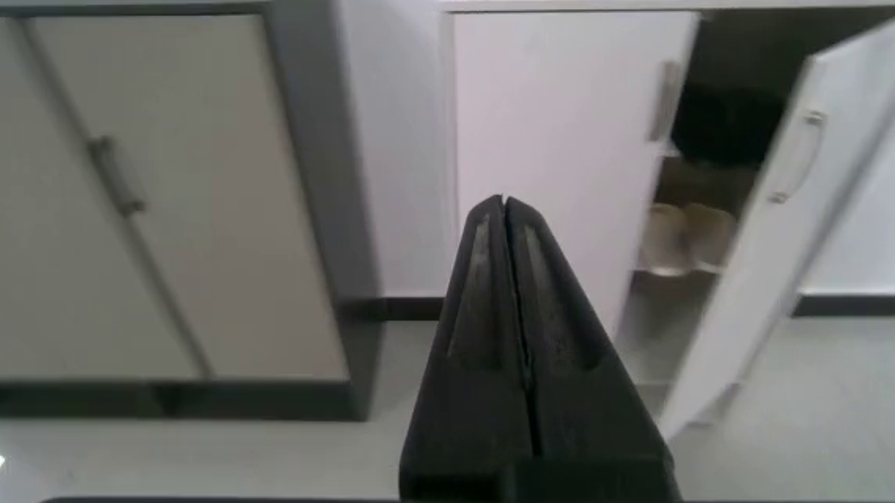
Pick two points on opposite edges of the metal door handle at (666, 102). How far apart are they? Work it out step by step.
True size: about 9.4 cm
Edges: (659, 139), (674, 62)
Size in the image = sqrt((674 - 659)^2 + (139 - 62)^2) = 78 px
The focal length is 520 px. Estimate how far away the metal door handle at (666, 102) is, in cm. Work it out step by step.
Distance = focal length * true size / size in the image = 520 * 9.4 / 78 = 62.7 cm
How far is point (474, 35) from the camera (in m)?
0.56
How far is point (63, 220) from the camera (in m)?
0.73
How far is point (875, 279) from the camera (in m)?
1.23
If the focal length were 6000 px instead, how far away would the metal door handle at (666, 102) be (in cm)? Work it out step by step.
Distance = focal length * true size / size in the image = 6000 * 9.4 / 78 = 723.1 cm
